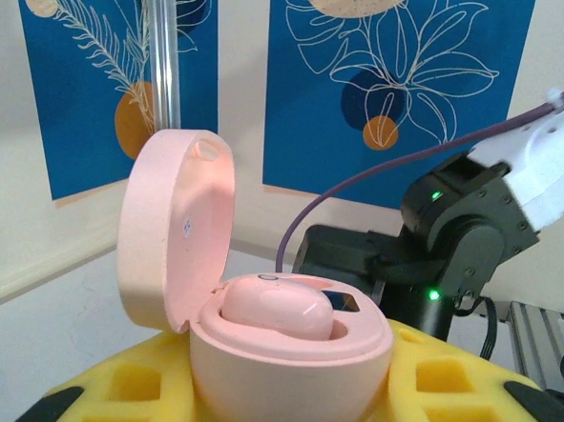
**Question:** Which of these is closer to the viewer: the spot at [385, 339] or the spot at [287, 62]?
**Answer:** The spot at [385, 339]

**Question:** When you look at this picture and think about how far things are from the camera, which would you say is nearer, the spot at [150, 107] or the pink charging case seen at [286, 368]?
**Answer:** The pink charging case seen at [286, 368]

**Question:** Find the difference in distance from the camera, the spot at [135, 44] versus the spot at [78, 387].
**Answer:** About 66.0 centimetres

**Question:** How much distance separates the camera from the spot at [163, 375]?
**Answer:** About 7.1 centimetres

